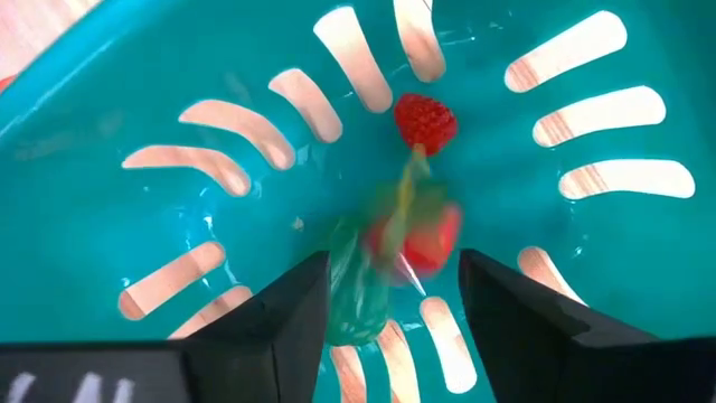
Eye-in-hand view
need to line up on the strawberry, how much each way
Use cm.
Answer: right by 1.5 centimeters, up by 3.4 centimeters
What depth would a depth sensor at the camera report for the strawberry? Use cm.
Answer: around 15.3 centimeters
